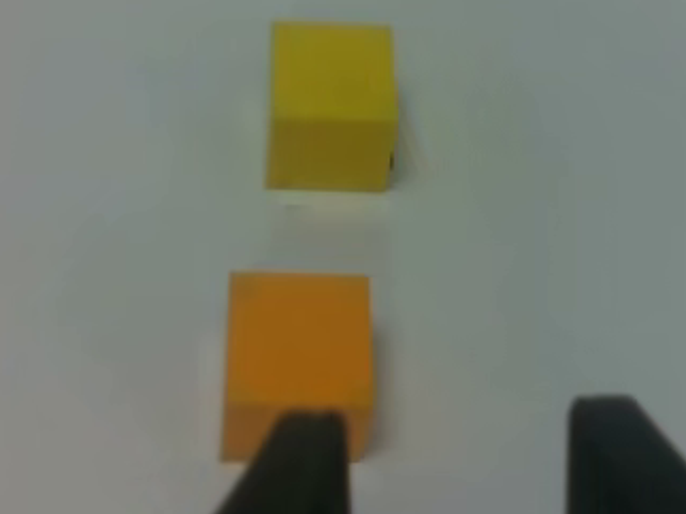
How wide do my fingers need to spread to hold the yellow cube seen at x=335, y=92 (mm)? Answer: 39 millimeters.
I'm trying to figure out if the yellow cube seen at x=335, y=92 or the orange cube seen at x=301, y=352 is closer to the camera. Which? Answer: The orange cube.
